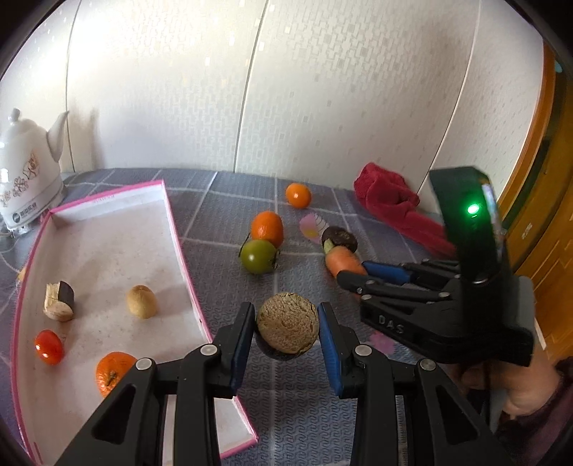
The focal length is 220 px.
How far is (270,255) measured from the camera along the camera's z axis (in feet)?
0.66

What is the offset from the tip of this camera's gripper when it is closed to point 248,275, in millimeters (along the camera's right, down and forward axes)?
(-35, -10, 81)

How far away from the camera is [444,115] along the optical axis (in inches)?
11.48

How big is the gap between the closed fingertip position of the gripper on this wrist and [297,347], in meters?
0.03

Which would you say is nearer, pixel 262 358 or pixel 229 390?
pixel 229 390

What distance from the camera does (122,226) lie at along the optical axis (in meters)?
0.21

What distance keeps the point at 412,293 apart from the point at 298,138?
0.31 meters

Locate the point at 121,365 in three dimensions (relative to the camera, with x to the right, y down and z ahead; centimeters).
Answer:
(-9.9, 7.0, 9.2)

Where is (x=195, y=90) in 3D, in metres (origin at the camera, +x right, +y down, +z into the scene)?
(-0.142, -0.253, 0.260)

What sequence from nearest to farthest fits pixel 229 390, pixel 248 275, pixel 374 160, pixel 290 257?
pixel 229 390, pixel 248 275, pixel 290 257, pixel 374 160

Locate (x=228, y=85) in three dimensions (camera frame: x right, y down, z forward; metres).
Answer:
(-0.088, -0.255, 0.264)

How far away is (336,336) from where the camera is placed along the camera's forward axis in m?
0.09

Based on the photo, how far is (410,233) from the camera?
31.0cm

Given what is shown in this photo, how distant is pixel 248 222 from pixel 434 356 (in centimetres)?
24.1

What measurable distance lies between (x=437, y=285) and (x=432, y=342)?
0.293ft

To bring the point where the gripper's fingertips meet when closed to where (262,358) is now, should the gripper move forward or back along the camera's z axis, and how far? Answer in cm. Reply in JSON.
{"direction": "forward", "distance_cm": 2.5}

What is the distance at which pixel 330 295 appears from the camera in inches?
8.43

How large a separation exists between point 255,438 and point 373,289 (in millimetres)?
136

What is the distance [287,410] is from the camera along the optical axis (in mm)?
128

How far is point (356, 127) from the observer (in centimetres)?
32.5

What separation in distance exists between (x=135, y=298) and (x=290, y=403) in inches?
5.58

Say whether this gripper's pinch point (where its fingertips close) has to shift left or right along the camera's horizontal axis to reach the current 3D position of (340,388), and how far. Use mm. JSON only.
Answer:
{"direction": "right", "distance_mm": 20}

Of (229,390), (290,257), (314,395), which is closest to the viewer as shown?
(229,390)

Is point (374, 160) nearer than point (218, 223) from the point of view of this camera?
No

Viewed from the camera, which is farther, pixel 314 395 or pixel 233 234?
pixel 233 234

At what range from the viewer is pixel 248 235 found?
0.23 meters

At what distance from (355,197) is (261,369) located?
1.082ft
